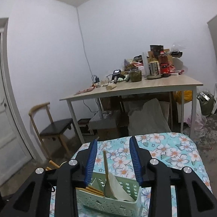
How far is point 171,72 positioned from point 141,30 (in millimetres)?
1085

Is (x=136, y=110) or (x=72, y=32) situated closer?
(x=136, y=110)

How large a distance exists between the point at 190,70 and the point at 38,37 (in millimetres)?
2516

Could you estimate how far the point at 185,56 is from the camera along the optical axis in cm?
149.1

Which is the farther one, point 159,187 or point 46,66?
point 46,66

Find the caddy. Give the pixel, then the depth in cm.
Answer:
(112, 202), 17.7 cm

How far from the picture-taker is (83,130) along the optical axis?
1771 mm

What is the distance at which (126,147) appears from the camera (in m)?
0.514

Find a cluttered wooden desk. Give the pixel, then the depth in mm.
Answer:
(132,88), 775 mm

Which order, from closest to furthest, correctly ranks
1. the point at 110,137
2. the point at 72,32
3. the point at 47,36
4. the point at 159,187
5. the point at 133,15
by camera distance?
1. the point at 159,187
2. the point at 110,137
3. the point at 47,36
4. the point at 133,15
5. the point at 72,32

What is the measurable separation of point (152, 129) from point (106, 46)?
1.741 metres

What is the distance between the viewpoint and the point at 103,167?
43.4 cm

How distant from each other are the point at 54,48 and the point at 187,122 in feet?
7.461

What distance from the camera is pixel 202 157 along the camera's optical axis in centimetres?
75.7

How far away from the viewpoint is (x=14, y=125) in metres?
1.160

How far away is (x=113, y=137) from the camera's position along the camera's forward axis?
1.215 metres

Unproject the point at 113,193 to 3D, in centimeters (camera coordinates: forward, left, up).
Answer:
(17.2, -0.7, -16.0)

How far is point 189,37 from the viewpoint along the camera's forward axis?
1.309m

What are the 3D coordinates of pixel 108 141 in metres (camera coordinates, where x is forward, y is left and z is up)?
(0.584, 0.001, -0.174)
